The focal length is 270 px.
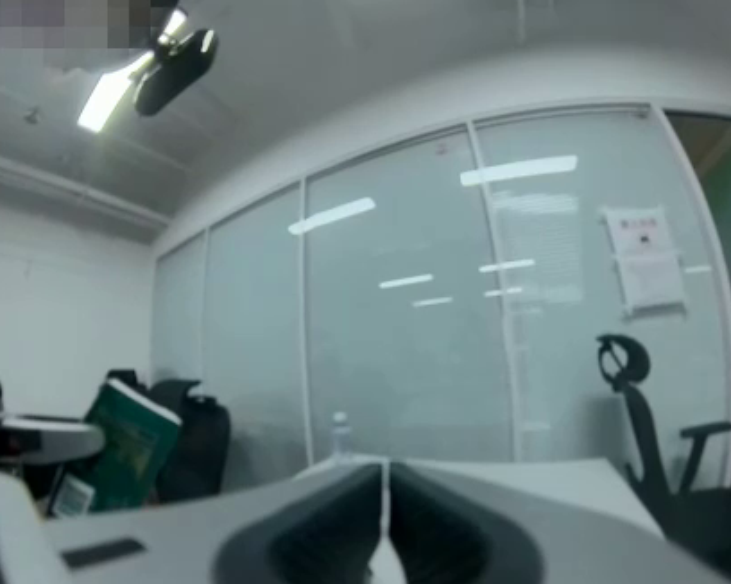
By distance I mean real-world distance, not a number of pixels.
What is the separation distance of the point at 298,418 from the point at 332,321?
0.60 m

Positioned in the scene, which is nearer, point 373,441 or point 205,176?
point 373,441

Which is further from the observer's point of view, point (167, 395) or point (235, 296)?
point (235, 296)

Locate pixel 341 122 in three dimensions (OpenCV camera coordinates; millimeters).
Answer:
(-179, -1190, 1774)

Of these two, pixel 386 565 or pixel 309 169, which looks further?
pixel 309 169

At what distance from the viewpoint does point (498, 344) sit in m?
1.05

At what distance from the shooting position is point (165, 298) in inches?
94.94

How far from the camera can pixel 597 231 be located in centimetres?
95.0

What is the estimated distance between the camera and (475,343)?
1.10 metres

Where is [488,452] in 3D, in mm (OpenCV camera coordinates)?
(532, 686, 960)

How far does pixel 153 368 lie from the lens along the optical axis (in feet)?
7.75

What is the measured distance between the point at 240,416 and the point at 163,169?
2.95 m

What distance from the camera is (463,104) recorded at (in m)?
1.39

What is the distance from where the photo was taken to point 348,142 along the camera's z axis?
1697 mm

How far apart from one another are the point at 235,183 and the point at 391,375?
2.06 metres

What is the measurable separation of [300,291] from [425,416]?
1001 mm

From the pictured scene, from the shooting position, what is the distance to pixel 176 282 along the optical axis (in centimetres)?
234.7

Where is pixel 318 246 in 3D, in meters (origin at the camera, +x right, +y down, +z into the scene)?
(-0.283, -0.275, 1.608)

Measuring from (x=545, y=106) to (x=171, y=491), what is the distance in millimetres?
2480

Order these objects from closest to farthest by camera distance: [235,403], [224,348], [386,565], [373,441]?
[386,565] < [373,441] < [235,403] < [224,348]

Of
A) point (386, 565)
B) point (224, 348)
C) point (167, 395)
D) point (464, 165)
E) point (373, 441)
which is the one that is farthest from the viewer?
point (224, 348)

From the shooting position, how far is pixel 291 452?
4.604 ft

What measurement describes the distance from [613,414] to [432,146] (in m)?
1.59
